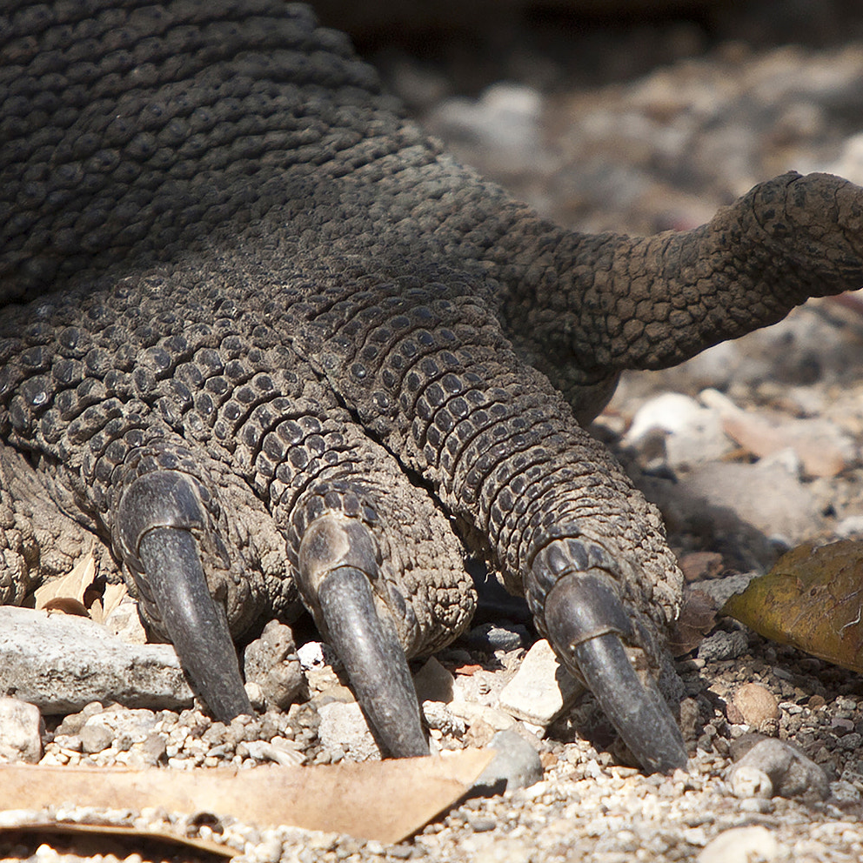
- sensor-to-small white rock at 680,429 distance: 40.1 centimeters
